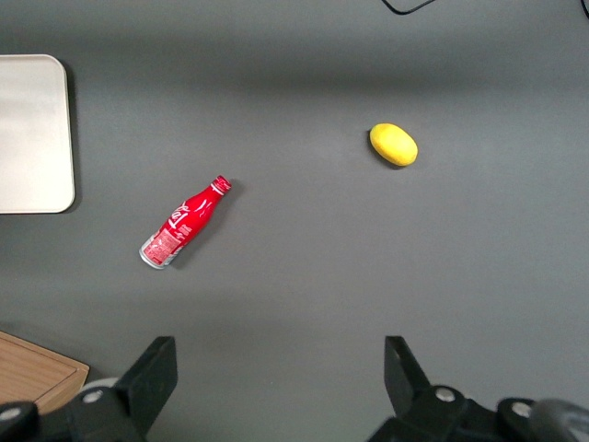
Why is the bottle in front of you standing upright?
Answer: It isn't upright; the bottle is lying on its side.
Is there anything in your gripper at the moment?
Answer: No, my gripper is open and isn't holding anything.
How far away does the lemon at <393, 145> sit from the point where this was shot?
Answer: 0.538 meters
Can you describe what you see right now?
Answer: I see a grey surface with a red bottle lying on its side, a yellow lemon, part of a white tray-like object and the corner of a wooden item, with my black gripper fingers at the bottom.
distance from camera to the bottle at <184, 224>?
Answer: 0.548 meters
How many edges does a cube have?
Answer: Twelve edges
